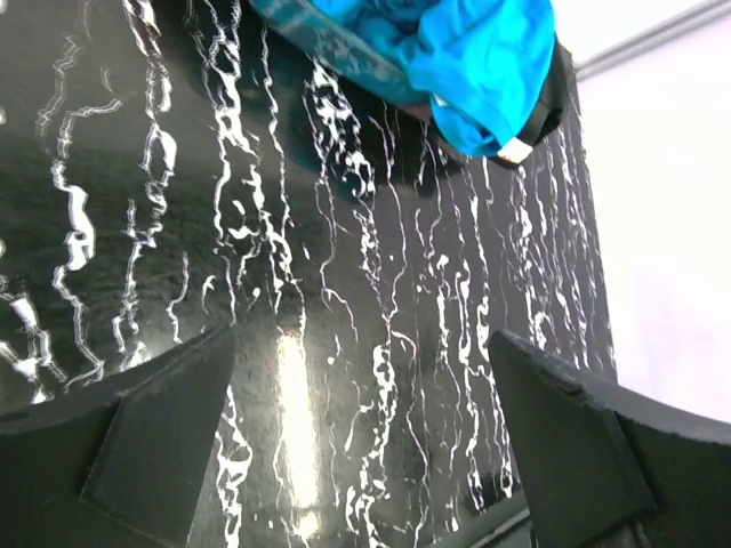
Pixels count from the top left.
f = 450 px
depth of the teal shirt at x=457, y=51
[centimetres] It's 35.2cm away.
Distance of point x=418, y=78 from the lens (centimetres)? I'd say 36.4cm.
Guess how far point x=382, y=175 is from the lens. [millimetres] I'd estimate 457mm.
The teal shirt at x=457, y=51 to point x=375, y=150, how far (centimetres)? Somewhere around 13.1cm.
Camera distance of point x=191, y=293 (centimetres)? It's roughly 31.5cm from the lens.
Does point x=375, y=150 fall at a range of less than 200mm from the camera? no
